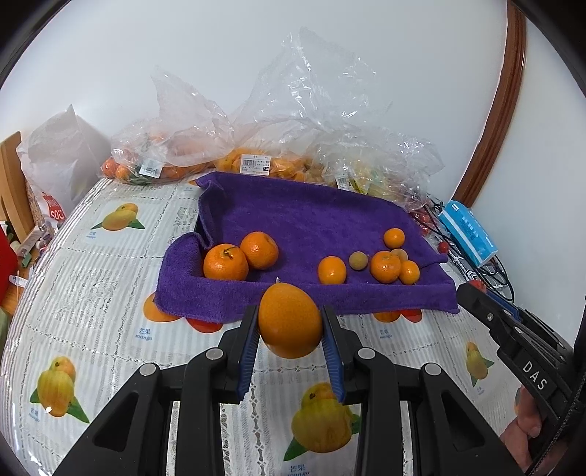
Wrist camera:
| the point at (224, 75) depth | 33.7 centimetres. |
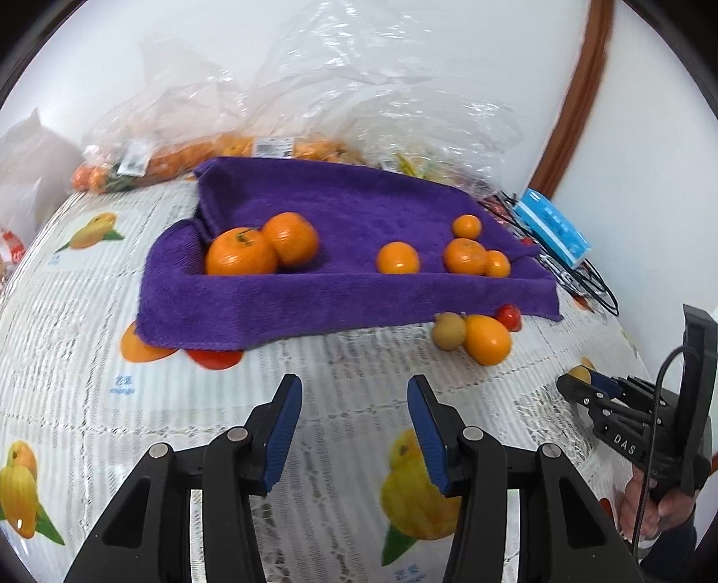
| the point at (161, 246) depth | 12.9 centimetres. |
